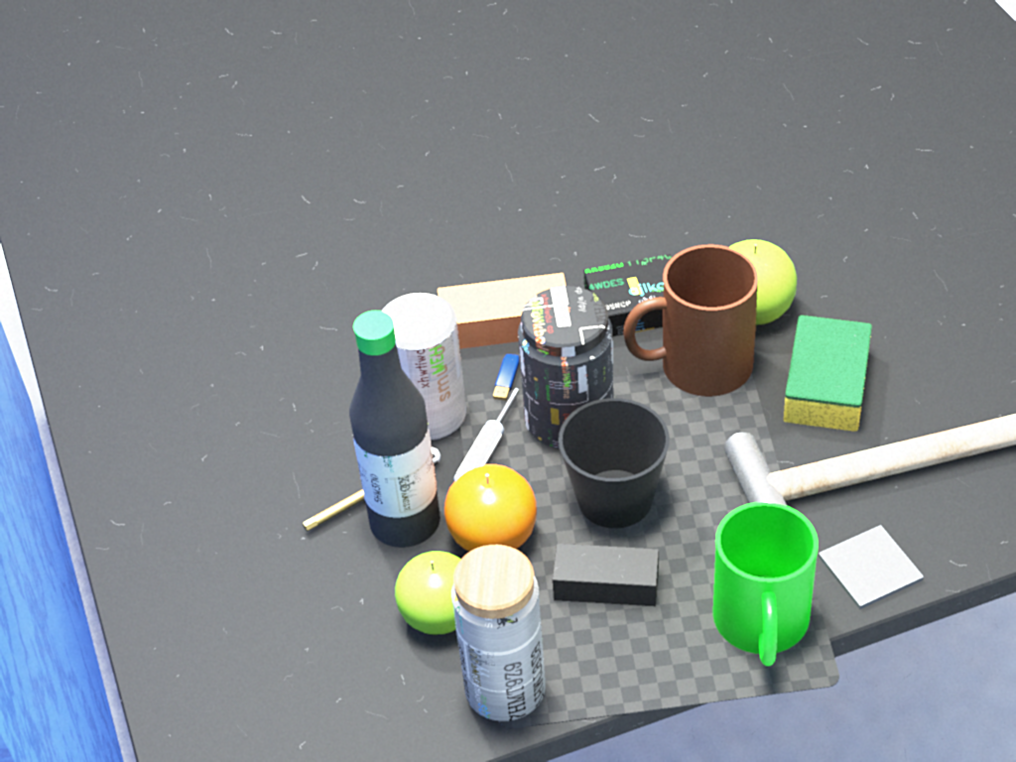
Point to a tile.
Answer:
(870, 567)

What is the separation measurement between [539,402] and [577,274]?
227 mm

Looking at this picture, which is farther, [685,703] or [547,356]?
[547,356]

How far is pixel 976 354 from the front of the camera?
1.58m

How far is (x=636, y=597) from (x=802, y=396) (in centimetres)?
24.1

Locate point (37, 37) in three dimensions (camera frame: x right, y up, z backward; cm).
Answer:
(-53.0, 38.7, -199.8)

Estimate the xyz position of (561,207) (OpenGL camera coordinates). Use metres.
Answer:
(0.052, 0.171, -1.749)

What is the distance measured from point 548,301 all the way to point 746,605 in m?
0.31

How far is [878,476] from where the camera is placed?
58.20 inches

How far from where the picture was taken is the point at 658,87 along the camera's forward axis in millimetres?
1871

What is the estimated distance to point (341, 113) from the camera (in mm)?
1872

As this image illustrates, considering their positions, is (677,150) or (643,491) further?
(677,150)

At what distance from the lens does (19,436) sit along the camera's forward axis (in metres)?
2.05

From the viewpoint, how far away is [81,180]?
1821 millimetres

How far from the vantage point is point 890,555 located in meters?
1.43

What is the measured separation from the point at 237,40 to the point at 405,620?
2.702 feet

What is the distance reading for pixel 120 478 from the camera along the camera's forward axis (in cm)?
154.0

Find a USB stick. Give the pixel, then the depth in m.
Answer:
(506, 377), 1.584 m

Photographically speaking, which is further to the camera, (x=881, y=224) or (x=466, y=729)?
(x=881, y=224)
